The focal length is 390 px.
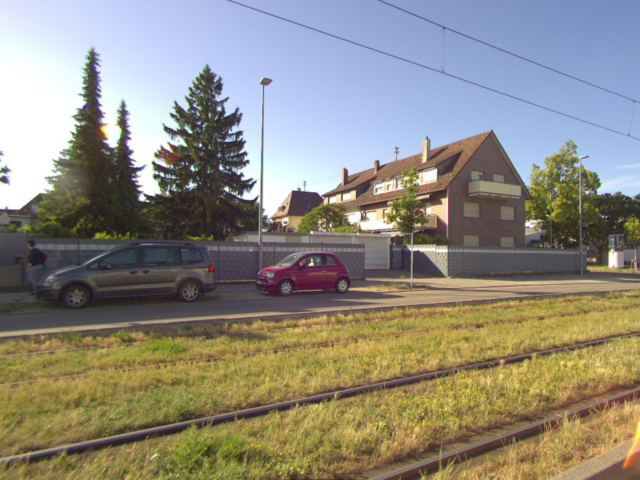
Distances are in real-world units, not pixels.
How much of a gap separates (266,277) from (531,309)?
26.5 ft

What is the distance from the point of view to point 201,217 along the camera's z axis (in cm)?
3417

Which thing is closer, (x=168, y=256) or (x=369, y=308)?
(x=369, y=308)

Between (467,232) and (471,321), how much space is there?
2755 cm

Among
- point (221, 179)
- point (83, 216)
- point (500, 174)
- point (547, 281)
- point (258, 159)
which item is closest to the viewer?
point (258, 159)

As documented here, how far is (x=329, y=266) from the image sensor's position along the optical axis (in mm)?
14438

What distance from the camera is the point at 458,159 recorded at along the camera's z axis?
34029 mm

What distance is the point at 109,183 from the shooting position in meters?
25.0

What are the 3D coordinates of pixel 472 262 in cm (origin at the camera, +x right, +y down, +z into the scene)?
(961, 138, 2487)

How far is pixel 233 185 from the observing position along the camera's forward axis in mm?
38761

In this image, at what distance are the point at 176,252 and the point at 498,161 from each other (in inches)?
1270

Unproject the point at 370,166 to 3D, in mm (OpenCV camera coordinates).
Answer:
(6450, -9065, 50395)

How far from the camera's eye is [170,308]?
961 cm

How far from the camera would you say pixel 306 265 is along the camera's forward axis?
14.0 meters

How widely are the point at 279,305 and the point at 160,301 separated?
11.7 ft

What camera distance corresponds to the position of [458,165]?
1302 inches

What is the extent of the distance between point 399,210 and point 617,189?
47.6 meters

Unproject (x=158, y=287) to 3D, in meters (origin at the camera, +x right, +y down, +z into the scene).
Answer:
(-4.71, 1.31, 11.45)

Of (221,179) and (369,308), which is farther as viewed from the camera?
(221,179)

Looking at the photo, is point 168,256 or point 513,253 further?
point 513,253

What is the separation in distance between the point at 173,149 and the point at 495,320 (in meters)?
33.6

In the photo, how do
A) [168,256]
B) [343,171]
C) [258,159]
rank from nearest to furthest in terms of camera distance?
[168,256]
[258,159]
[343,171]

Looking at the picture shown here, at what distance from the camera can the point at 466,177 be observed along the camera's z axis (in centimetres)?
3374
